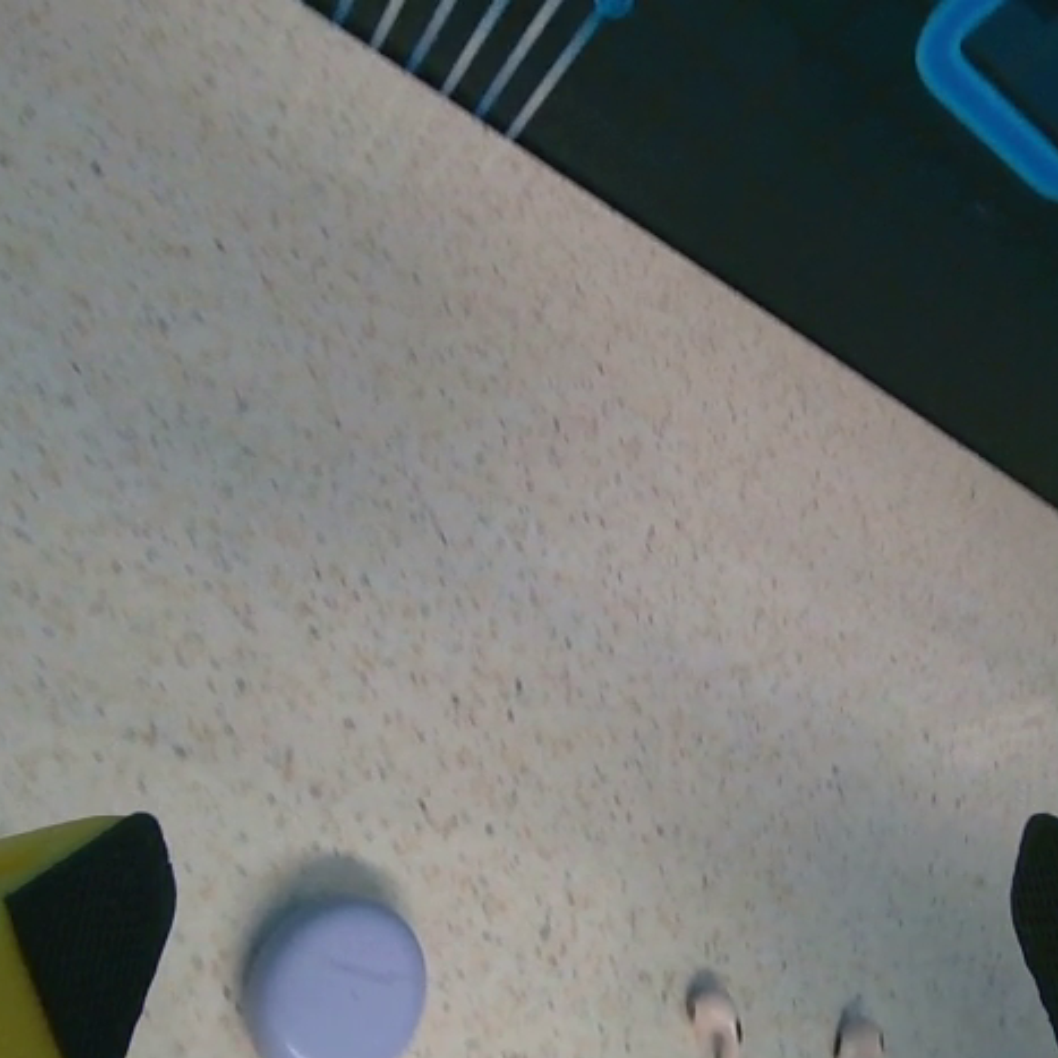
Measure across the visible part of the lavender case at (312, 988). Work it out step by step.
Physical size ≈ 4.9 cm
Endpoints: (241, 988), (424, 988)
Size in pixels = 424 − 241 = 183 px
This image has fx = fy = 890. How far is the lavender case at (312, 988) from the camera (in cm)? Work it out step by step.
Distance = focal length × physical size / size in pixels = 890 × 4.9 / 183 = 23.8 cm
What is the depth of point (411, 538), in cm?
32.2
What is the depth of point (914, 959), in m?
0.392
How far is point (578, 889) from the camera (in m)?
0.310
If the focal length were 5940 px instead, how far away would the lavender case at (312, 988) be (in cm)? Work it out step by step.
Distance = focal length × physical size / size in pixels = 5940 × 4.9 / 183 = 159.0 cm
